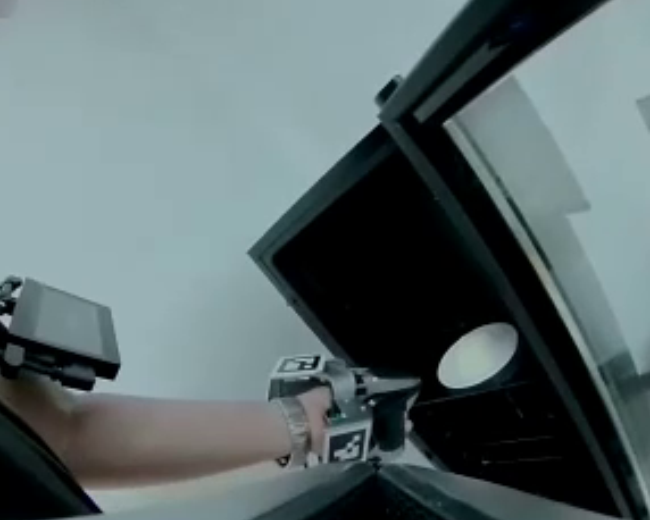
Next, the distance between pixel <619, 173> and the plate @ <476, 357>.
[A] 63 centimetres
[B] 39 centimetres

B

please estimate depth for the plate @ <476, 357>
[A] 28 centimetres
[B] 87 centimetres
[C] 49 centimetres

C

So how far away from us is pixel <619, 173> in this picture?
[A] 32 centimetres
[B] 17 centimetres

B

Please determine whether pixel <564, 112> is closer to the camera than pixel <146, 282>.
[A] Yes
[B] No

A

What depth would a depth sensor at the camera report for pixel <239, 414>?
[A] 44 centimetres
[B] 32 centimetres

B

